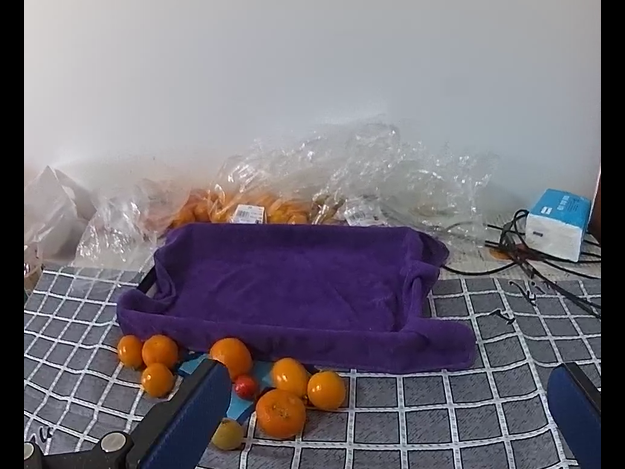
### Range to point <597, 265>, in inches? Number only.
16.9

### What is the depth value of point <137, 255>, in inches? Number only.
20.0

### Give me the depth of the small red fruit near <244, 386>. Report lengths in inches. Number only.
12.0

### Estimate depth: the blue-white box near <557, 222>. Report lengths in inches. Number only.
17.3

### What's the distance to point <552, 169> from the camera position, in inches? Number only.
22.0

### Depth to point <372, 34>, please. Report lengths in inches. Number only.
20.7

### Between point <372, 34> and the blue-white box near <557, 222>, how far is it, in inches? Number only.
15.8

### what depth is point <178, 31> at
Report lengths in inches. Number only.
22.2

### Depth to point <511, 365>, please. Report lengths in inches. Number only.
11.7

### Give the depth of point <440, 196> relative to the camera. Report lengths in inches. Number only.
21.4

